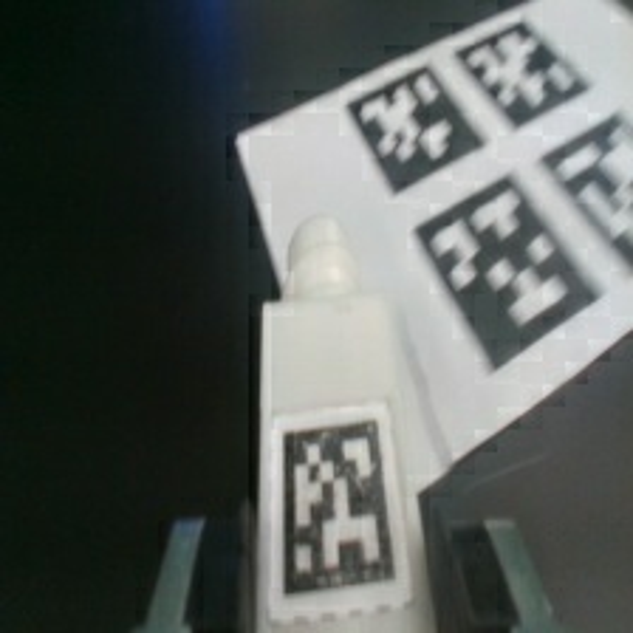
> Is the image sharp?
No, it's rather blurry, with blocky compression marks.
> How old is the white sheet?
I can't tell its age from a photo.
> whats closer to the camera the marker board at x=453, y=199 or the spot at x=145, y=35
Answer in a sentence.
In the comparison between the marker board at x=453, y=199 and the spot at x=145, y=35, the closer to the camera is the marker board at x=453, y=199.
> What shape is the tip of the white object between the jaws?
It's a narrow, rounded knob.
> Which object has the greater depth, the spot at x=611, y=445 or the spot at x=57, y=348? Answer in a sentence.
Of the spot at x=611, y=445 and the spot at x=57, y=348, the one sitting further away is the spot at x=57, y=348.
